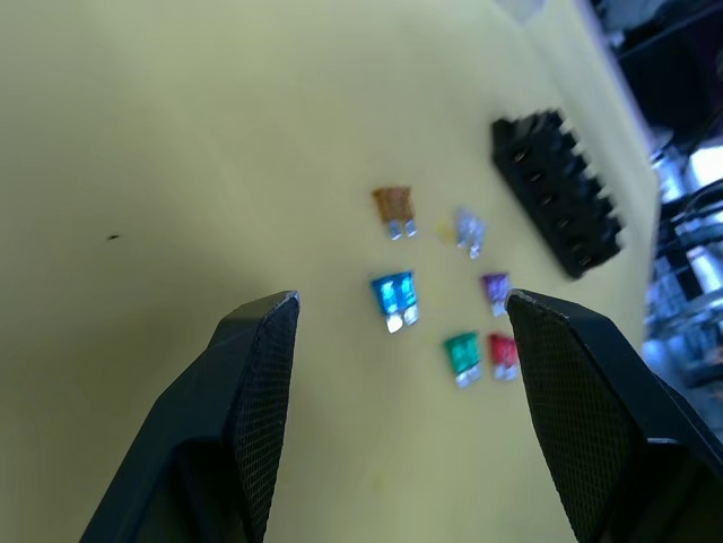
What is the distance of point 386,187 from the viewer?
16.5 cm

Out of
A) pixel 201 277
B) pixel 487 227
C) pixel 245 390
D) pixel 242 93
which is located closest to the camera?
pixel 245 390

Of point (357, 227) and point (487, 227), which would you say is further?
point (487, 227)

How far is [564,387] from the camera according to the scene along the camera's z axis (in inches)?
2.87

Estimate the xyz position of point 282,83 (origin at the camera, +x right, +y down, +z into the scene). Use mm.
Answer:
(-26, -60, 142)

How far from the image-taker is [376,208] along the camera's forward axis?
157 mm

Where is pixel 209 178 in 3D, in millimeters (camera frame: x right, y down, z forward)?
(-39, -23, 113)

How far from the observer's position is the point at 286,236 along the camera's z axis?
0.124 metres

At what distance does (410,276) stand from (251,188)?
66 mm

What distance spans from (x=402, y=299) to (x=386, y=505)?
0.210 ft

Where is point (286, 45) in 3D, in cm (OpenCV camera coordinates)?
(-2.6, -7.6, 14.9)

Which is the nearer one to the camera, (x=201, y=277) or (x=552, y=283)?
(x=201, y=277)

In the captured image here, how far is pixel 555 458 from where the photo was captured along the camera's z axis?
77 millimetres

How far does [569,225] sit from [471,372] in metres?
0.127

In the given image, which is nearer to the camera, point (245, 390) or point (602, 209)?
point (245, 390)

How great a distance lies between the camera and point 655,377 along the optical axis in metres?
0.062

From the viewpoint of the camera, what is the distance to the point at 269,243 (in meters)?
0.119

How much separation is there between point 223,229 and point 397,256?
0.220ft

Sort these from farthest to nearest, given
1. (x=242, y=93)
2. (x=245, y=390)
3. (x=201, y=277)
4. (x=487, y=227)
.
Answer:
1. (x=487, y=227)
2. (x=242, y=93)
3. (x=201, y=277)
4. (x=245, y=390)

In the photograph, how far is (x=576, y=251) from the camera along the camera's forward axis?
25.4cm

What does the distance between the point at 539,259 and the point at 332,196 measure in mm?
149

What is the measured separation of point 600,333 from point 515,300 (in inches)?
1.01

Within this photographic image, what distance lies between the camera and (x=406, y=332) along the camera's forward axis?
149 millimetres
